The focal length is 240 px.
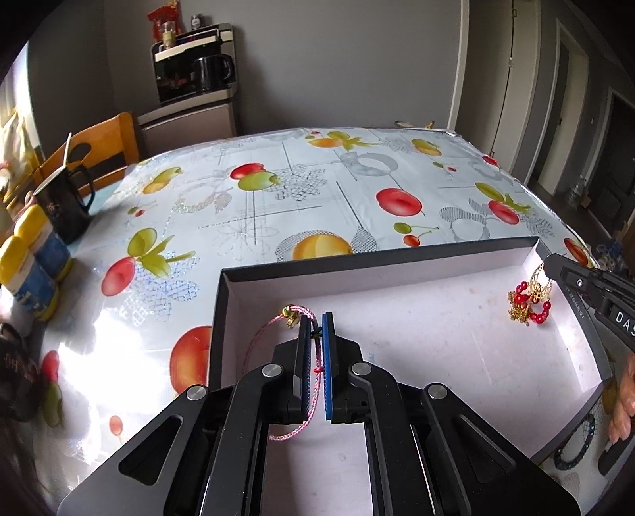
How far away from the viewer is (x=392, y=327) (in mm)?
162

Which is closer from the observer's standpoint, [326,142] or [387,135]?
[326,142]

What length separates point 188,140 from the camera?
2.531 ft

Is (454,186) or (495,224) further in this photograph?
(454,186)

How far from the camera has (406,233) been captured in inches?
9.19

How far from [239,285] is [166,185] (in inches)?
11.22

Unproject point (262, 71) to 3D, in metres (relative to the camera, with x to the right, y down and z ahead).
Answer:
(-0.269, -0.930, 0.901)

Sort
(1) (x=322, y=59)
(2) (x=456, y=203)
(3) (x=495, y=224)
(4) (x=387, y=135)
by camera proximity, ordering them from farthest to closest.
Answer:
(1) (x=322, y=59), (4) (x=387, y=135), (2) (x=456, y=203), (3) (x=495, y=224)

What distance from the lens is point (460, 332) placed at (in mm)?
155

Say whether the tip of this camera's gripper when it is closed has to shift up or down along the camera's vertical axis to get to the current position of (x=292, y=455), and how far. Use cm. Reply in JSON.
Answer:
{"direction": "down", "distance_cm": 7.5}

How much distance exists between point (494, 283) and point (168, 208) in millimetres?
384

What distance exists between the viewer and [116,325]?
16.2 cm

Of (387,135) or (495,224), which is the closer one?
(495,224)

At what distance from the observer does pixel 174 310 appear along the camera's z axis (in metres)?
0.177

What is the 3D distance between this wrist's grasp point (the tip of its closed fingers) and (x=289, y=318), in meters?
0.035

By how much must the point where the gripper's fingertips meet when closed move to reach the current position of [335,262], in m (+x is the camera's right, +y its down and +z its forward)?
(0.012, -0.035, 0.029)

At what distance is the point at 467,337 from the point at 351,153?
31.9 centimetres

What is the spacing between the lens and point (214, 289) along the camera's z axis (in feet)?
0.629

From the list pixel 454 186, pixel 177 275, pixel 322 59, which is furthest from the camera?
pixel 322 59

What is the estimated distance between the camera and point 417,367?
141 millimetres

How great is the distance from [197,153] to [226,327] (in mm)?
404

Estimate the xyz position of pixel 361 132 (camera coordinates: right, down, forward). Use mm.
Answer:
(89, -265, 441)

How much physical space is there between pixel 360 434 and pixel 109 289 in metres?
0.266

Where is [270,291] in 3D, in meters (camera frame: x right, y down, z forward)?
(-0.033, 0.020, 0.168)

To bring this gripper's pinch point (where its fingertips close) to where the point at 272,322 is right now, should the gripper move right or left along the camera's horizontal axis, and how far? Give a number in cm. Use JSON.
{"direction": "left", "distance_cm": 3.1}

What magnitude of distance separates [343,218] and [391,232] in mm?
51

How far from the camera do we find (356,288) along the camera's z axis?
17.9 centimetres
